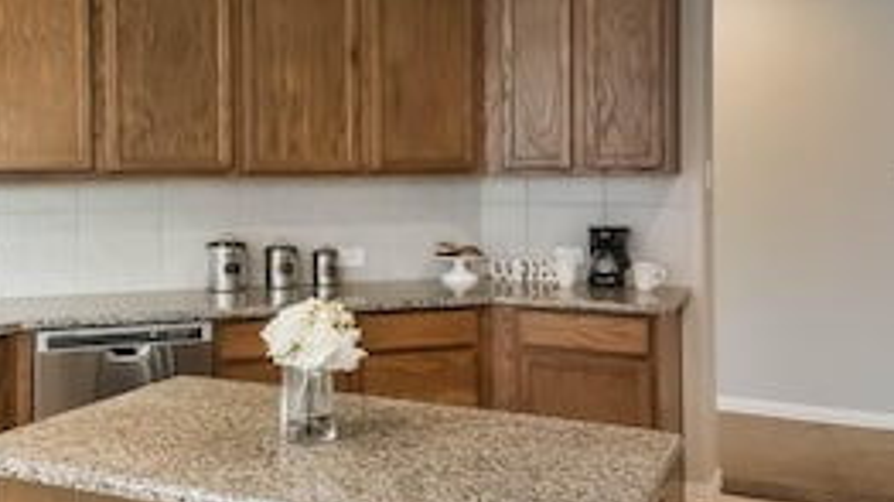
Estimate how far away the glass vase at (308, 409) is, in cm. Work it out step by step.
Edge pixels: (308, 368), (308, 444)
Physical size ≈ 13.8 cm
Size in the image = 444 - 368 = 76 px
Focal length ≈ 980 px
Depth = focal length * physical size / size in the image = 980 * 13.8 / 76 = 177.9 cm
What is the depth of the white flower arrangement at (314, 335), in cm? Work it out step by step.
Edge pixels: (260, 335), (362, 335)
Physical size ≈ 17.7 cm
Size in the image = 362 - 260 = 102 px
Depth = focal length * physical size / size in the image = 980 * 17.7 / 102 = 170.1 cm
